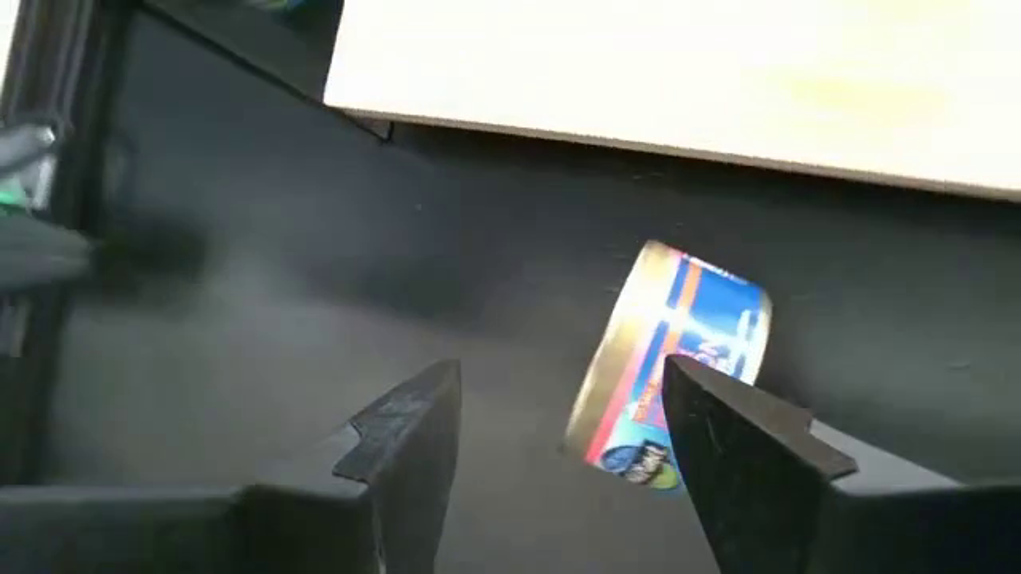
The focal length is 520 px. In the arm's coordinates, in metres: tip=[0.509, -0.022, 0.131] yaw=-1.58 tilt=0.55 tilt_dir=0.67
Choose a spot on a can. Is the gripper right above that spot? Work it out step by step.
Can: pixel (693, 311)
Where the gripper would land: (613, 360)
Gap right in the image ≈ 0.022 m
Gap up in the image ≈ 0.014 m
Image right, in the arm's axes = (cos(yaw), sin(yaw)) = (cos(-1.58), sin(-1.58)) = (-0.009, -1.000)
Image up, in the arm's axes = (-sin(yaw), cos(yaw)) = (1.000, -0.009)
Move = gap right × image right + gap up × image up = 0.022 × (-0.009, -1.000) + 0.014 × (1.000, -0.009) = (0.014, -0.022) m
Target = tip + move = (0.509, -0.022) + (0.014, -0.022) = (0.523, -0.044) m
Distance to move = √(0.014² + (-0.022)²) = 0.026 m
Lined up (within 0.02 m)? 0.026 ≥ 0.02, so no
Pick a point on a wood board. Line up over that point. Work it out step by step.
Wood board: pixel (849, 88)
Where the gripper would land: (613, 360)
Gap right in the image ≈ 0.072 m
Gap up in the image ≈ 0.090 m
Image right, in the arm's axes = (cos(yaw), sin(yaw)) = (cos(-1.58), sin(-1.58)) = (-0.009, -1.000)
Image up, in the arm's axes = (-sin(yaw), cos(yaw)) = (1.000, -0.009)
Move = gap right × image right + gap up × image up = 0.072 × (-0.009, -1.000) + 0.090 × (1.000, -0.009) = (0.089, -0.073) m
Target = tip + move = (0.509, -0.022) + (0.089, -0.073) = (0.598, -0.095) m
Distance to move = √(0.089² + (-0.073)²) = 0.115 m
Lined up before moving (within 0.02 m)? 0.115 ≥ 0.02, so no
